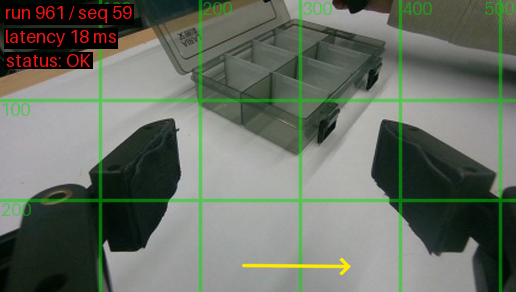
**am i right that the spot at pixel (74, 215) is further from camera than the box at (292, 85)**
nope

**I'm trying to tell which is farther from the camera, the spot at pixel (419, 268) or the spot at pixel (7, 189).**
the spot at pixel (7, 189)

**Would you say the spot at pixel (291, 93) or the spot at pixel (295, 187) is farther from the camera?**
the spot at pixel (291, 93)

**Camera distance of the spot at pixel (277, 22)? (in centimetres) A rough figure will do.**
35 centimetres

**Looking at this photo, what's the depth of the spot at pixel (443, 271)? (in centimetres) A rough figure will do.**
16 centimetres

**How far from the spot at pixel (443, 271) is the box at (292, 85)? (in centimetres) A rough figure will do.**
18 centimetres

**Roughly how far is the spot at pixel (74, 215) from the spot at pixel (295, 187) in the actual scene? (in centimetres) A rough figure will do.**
17 centimetres

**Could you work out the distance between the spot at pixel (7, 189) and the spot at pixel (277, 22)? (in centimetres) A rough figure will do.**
33 centimetres

